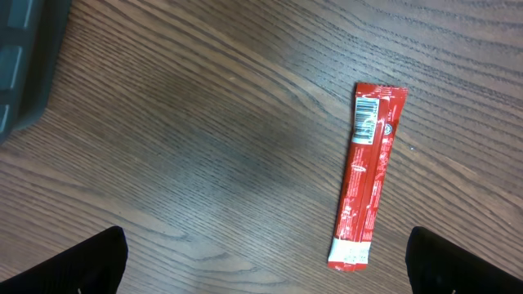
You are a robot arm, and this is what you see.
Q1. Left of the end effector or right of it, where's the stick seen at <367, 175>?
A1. right

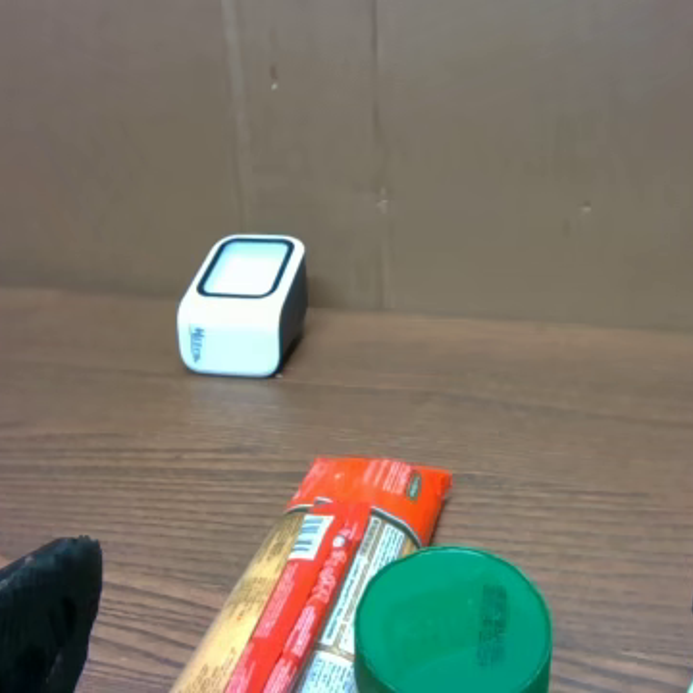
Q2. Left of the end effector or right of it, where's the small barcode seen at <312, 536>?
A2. left

